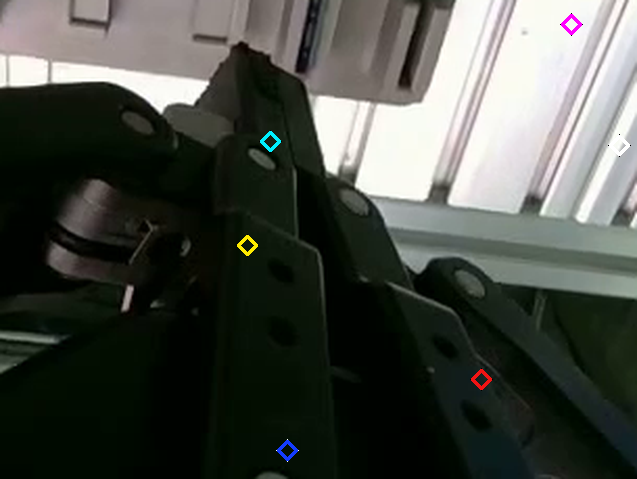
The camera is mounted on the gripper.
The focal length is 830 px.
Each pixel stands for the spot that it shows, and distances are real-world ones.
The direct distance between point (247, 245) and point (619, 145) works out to two hundred eighty-one millimetres.
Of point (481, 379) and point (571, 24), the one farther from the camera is point (571, 24).
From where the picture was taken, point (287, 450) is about seventy-two millimetres away.
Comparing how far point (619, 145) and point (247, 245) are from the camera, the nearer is point (247, 245).
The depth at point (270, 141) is one hundred twenty-nine millimetres.
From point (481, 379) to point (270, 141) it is fifty-one millimetres.
